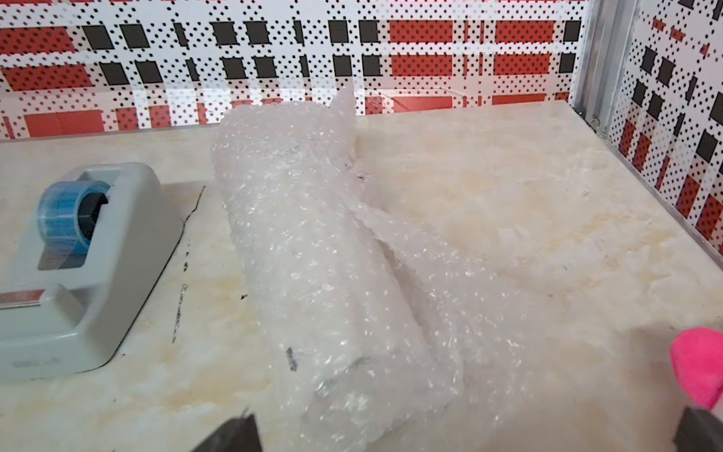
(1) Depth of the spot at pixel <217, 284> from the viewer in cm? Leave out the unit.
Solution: 30.4
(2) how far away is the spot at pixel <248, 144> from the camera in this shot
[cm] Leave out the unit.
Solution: 30.2
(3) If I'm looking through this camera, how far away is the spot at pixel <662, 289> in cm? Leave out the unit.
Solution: 25.2
